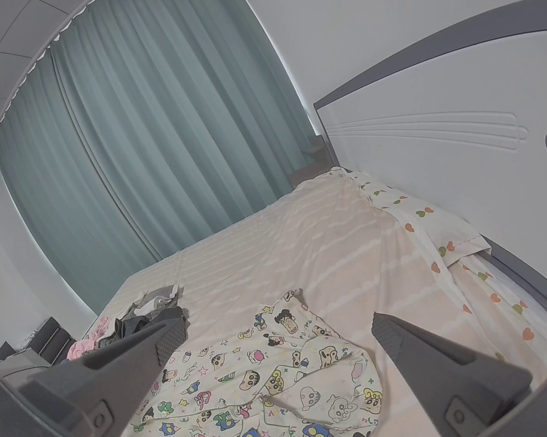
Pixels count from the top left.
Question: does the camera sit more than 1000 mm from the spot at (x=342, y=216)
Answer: no

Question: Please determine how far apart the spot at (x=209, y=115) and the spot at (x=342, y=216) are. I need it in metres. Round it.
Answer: I get 1.28 m.

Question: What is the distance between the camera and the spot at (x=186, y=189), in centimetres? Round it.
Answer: About 155 cm.

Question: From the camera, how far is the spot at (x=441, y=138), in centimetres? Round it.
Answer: About 35 cm.

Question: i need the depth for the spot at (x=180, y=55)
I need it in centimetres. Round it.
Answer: The depth is 118 cm.

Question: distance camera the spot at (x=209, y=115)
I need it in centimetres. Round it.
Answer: It's about 136 cm away.

